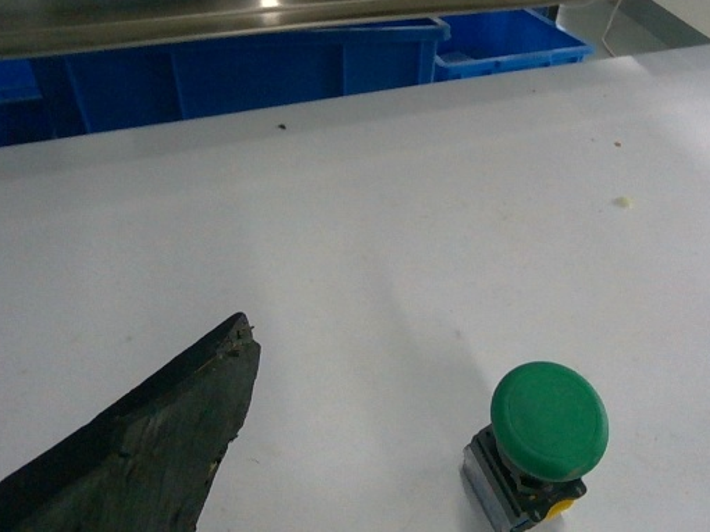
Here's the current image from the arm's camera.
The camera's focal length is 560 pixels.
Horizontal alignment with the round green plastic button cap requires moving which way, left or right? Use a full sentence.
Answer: To center on the round green plastic button cap, the arm must translate right.
